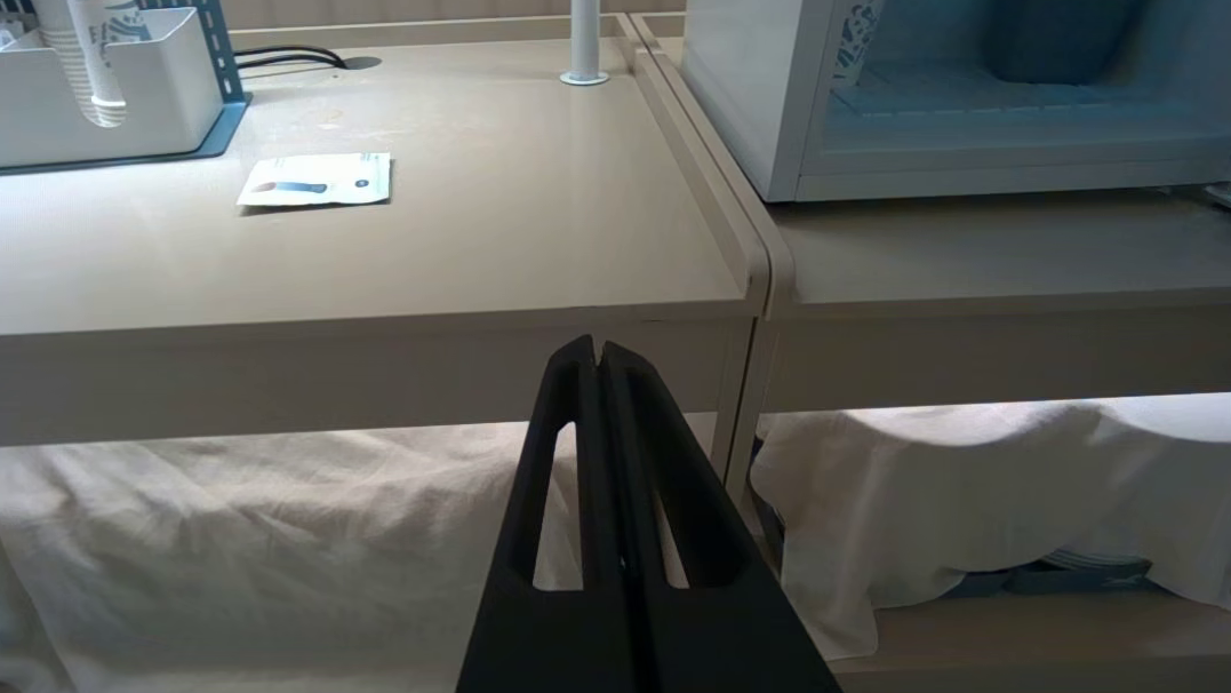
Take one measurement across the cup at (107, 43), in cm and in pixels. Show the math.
True size ≈ 5.7 cm
Edge pixels: (83, 50), (148, 32)
Apparent size = √((148 - 83)² + (50 - 32)²) = 67 px
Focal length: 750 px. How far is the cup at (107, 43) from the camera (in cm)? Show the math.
Distance = focal length · true size / apparent size = 750 · 5.7 / 67 = 63.8 cm
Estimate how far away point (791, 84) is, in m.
0.507
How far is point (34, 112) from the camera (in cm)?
67.1
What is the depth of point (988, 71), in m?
0.658
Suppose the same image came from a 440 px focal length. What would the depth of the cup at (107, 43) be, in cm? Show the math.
Distance = focal length · true size / apparent size = 440 · 5.7 / 67 = 37.4 cm
